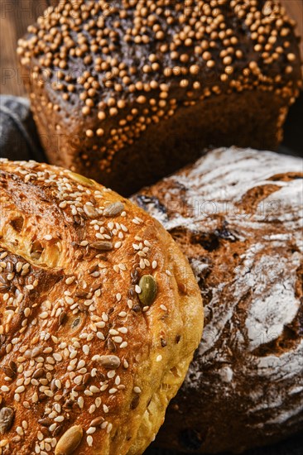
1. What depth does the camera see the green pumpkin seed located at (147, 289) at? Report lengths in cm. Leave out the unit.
32.4
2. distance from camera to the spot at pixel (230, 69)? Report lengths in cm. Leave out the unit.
42.6
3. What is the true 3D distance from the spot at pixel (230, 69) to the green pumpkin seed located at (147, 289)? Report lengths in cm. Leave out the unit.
15.2
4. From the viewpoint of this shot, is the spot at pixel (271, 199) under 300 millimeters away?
No
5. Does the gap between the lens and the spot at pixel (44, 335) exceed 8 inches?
Yes
